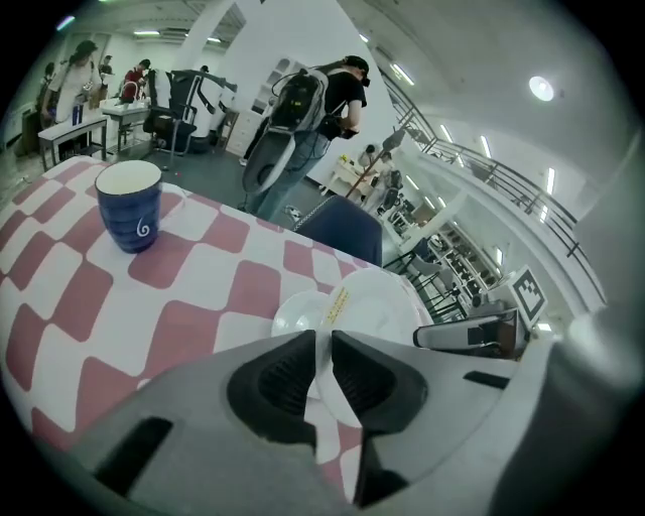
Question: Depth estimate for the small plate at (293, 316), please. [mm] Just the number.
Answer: 198

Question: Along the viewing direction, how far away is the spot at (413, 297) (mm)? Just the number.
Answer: 517

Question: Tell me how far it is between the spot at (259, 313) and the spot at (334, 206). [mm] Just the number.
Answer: 424

